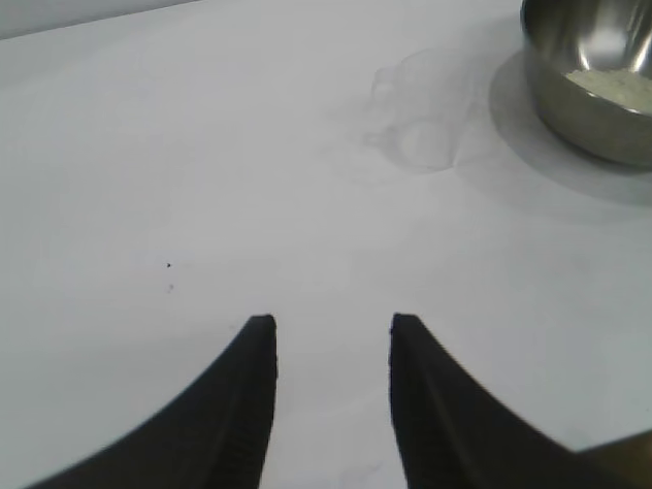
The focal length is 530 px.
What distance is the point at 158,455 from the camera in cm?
6.9

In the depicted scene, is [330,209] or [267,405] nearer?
[267,405]

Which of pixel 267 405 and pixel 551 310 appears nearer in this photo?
pixel 267 405

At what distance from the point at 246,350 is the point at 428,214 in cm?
34.7

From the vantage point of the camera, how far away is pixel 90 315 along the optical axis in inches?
15.99

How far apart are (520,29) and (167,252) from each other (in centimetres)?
42.6

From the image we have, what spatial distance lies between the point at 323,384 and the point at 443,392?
28.4 centimetres

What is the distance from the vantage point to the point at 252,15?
599 mm

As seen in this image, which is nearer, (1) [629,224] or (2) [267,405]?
(2) [267,405]

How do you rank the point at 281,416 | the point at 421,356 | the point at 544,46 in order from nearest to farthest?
the point at 421,356, the point at 281,416, the point at 544,46

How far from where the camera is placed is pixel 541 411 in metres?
0.338

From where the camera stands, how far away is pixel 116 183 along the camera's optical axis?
1.562ft

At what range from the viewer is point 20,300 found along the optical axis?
1.369ft

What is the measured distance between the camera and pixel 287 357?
37.4cm

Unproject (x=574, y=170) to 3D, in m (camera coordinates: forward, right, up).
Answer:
(0.445, 0.208, 0.062)

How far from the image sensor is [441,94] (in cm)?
51.2

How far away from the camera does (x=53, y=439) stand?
358 millimetres

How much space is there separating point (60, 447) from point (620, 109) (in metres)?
0.431

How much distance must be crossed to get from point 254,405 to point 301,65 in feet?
1.642

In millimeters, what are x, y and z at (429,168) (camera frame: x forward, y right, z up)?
(460, 90, 66)

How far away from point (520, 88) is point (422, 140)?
4.65 inches

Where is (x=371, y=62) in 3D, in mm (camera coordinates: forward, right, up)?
(544, 47, 187)

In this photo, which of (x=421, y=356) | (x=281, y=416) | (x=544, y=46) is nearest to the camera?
(x=421, y=356)
